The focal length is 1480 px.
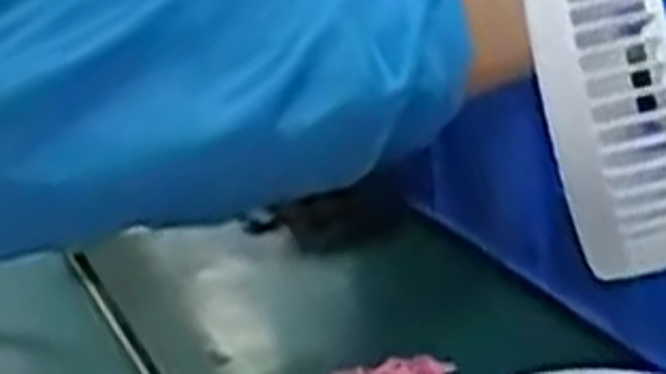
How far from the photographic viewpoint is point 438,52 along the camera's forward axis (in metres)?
0.693

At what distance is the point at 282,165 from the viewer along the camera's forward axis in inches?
27.20

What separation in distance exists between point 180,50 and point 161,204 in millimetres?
74

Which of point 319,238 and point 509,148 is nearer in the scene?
point 509,148

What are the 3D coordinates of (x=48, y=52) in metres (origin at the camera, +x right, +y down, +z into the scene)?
(-0.121, -0.057, 0.628)

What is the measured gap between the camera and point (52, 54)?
0.629 m

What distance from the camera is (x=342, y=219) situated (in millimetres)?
1053

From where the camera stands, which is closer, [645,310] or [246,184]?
[246,184]

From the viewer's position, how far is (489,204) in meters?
0.899

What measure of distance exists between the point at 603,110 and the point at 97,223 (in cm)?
25.8

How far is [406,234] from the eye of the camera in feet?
3.249

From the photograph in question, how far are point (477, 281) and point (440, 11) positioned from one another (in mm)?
297

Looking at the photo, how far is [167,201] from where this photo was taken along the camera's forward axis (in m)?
0.691

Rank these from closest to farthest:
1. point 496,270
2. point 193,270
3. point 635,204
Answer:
point 635,204 → point 496,270 → point 193,270

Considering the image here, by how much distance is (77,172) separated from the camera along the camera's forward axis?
648 millimetres

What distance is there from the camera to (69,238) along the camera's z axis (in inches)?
27.70

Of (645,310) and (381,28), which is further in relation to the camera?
(645,310)

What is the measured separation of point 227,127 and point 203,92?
0.020 m

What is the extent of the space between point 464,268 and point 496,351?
57mm

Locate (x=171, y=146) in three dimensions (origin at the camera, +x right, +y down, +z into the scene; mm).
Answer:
(-71, -18, 654)

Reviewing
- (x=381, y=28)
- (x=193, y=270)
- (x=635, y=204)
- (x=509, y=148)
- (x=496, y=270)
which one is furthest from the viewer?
(x=193, y=270)

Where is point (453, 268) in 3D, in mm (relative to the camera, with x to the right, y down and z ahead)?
(78, 53, 965)

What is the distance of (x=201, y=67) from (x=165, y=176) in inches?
2.05
